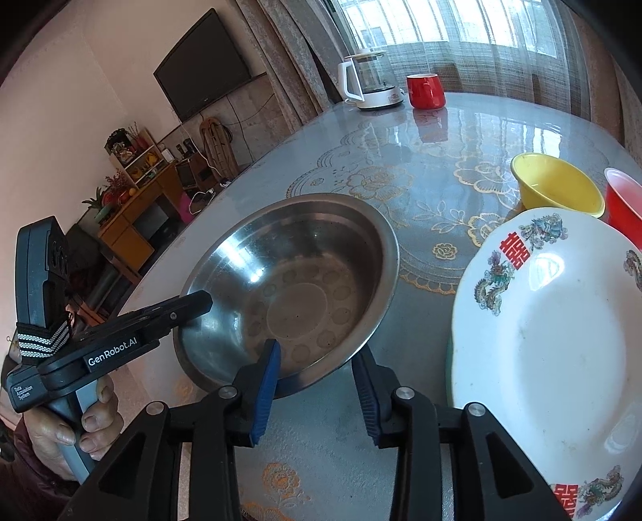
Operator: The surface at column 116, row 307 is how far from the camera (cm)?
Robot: 209 centimetres from the camera.
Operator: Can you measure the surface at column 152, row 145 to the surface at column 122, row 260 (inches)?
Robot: Roughly 54 inches in a straight line.
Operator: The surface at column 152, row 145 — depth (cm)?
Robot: Roughly 209 centimetres from the viewpoint.
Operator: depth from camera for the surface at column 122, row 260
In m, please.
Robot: That's 1.97 metres.
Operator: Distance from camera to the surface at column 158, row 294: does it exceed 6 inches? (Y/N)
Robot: Y
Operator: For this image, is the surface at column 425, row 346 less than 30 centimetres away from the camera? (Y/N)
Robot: Y
